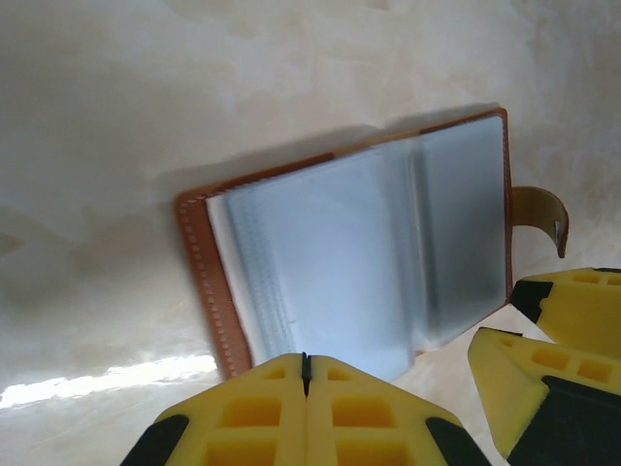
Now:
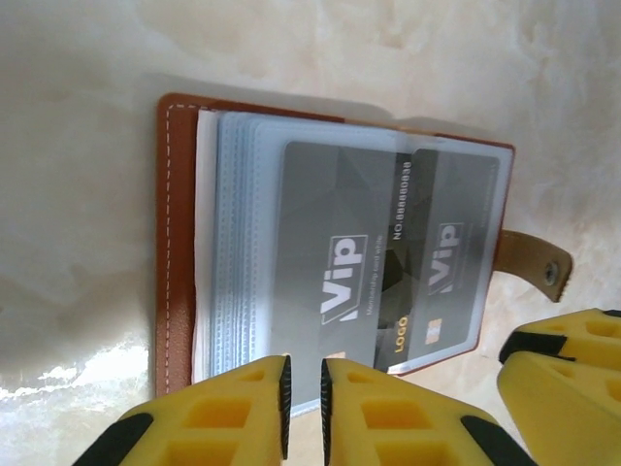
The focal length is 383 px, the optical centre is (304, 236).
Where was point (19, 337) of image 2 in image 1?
[39, 268]
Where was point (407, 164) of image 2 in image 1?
moved
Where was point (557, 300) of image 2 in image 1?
[561, 256]
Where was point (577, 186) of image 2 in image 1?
[589, 152]
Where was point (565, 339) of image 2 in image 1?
moved
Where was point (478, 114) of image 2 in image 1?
[473, 74]
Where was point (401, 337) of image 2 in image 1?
moved
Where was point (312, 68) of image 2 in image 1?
[301, 27]
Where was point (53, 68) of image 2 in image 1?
[63, 25]
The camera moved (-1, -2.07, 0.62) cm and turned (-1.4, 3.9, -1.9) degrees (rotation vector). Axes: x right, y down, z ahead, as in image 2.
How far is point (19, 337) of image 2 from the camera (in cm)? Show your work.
Same point in image 1: (39, 268)
Lens distortion: small
With the camera's turn undone = (39, 268) rotated by (1.4, -3.9, 1.9) degrees = (-2, 250)
Disparity in y = 250 − 337 = -87 px
Pixels from centre = 250 − 236 = 14 px
Depth = (focal length × move down − pixels from centre × move ahead) / disparity = (383 × (-2.07) − 14 × 0.62) / (-87) = (-792.81 − 8.68) / (-87) = -801.49 / (-87) = 9.2 cm
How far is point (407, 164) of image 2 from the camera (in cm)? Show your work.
Same point in image 1: it moved, so can't triangulate
Depth ≈ 13.2 cm
